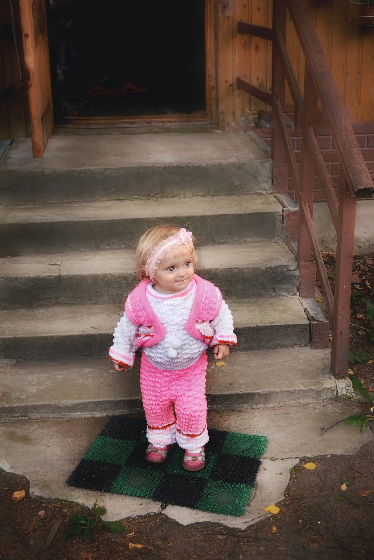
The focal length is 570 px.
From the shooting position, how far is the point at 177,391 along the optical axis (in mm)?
2672

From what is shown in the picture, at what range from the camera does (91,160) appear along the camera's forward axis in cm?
436

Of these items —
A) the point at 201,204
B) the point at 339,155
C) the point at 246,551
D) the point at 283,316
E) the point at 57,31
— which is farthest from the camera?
the point at 57,31

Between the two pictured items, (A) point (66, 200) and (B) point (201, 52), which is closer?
(A) point (66, 200)

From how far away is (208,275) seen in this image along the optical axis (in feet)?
11.7

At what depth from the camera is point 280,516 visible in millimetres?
2365

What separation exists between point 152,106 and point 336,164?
279 centimetres

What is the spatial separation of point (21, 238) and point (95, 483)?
186cm

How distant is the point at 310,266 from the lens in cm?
359

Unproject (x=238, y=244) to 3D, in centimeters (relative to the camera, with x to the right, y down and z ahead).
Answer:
(35, -24, 393)

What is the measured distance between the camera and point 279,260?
365 centimetres

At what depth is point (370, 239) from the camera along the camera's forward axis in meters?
5.19

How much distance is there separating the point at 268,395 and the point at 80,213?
1798 millimetres

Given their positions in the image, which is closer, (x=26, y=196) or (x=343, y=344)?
(x=343, y=344)

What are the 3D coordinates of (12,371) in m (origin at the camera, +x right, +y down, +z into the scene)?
(-1.00, 0.52, 3.29)

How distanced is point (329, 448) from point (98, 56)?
8.31 m

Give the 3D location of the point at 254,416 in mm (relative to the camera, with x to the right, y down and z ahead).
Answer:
(355, 717, 3004)

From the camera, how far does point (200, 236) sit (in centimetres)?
390

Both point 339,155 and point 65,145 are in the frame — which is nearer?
point 339,155

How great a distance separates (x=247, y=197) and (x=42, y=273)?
1.56 metres

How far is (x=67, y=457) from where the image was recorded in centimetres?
275

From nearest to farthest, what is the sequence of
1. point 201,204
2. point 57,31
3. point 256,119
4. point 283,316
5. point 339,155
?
point 339,155
point 283,316
point 201,204
point 256,119
point 57,31

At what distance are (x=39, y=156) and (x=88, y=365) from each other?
1.83m
